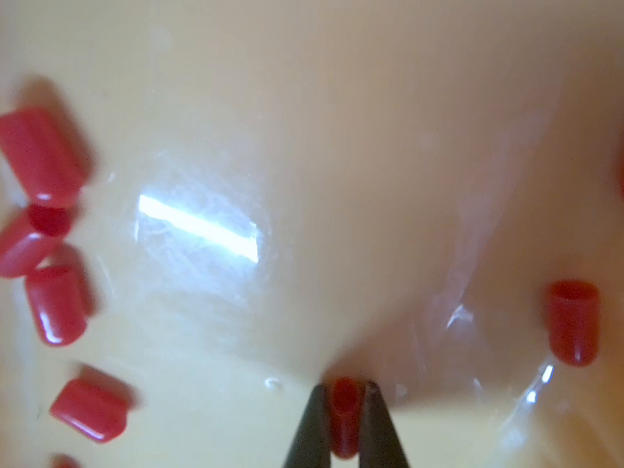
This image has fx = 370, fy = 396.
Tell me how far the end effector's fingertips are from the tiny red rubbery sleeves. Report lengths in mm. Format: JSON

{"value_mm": 72}

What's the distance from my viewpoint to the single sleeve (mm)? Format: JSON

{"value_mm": 88}

